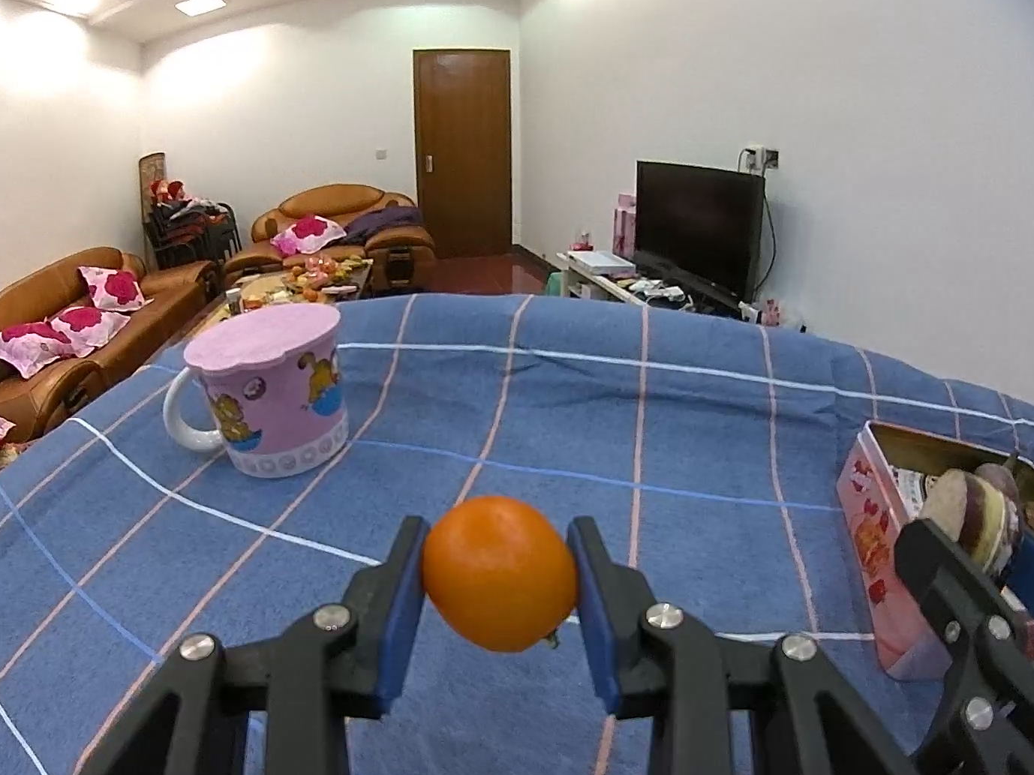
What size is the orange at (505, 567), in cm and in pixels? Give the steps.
Real span ≈ 3.3 cm
Opposite edges: (440, 614), (556, 531)
Span in pixels = √((556 − 440)² + (614 − 531)²) = 143 px
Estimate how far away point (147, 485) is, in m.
0.236
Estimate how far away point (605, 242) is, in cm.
259.9
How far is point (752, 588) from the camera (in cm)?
18.1
